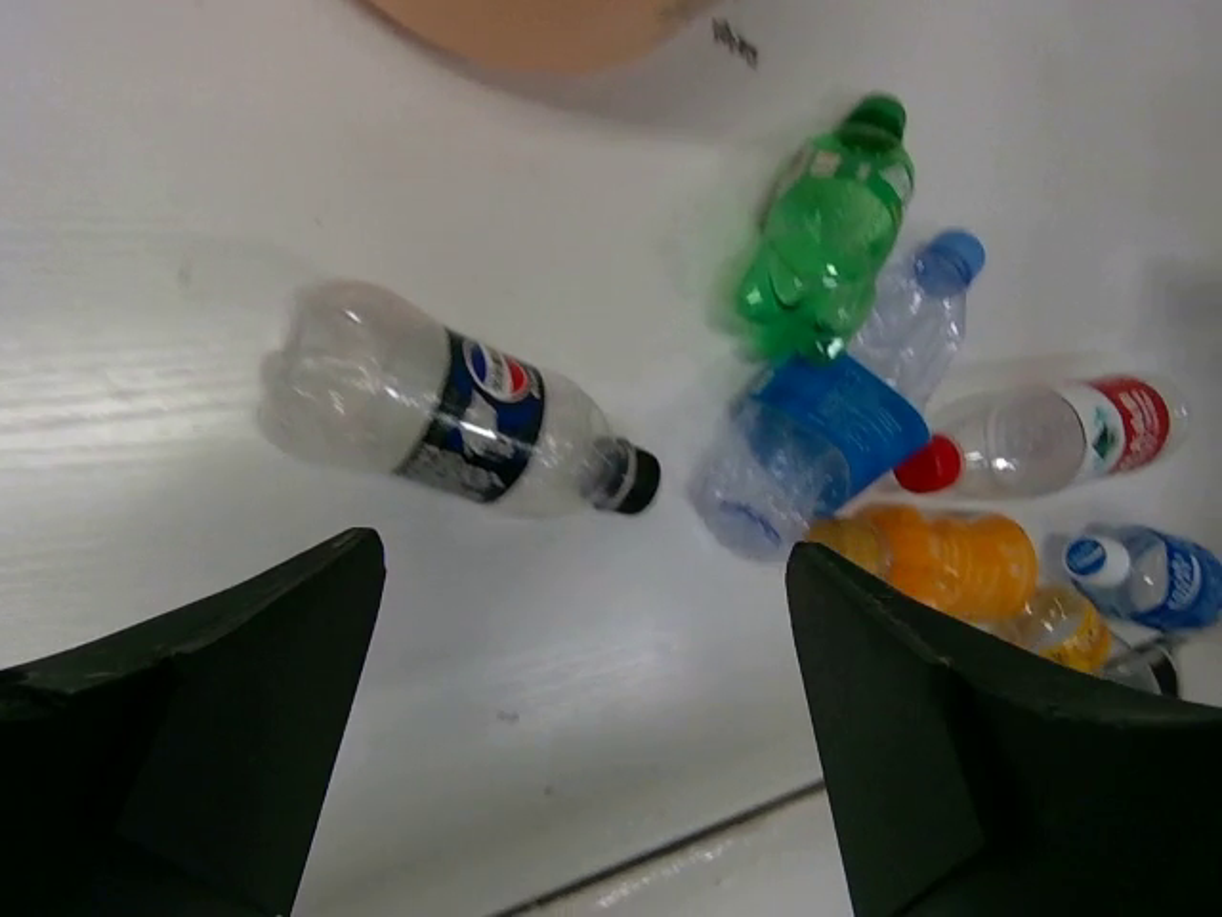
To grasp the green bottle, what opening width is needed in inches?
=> 2.4
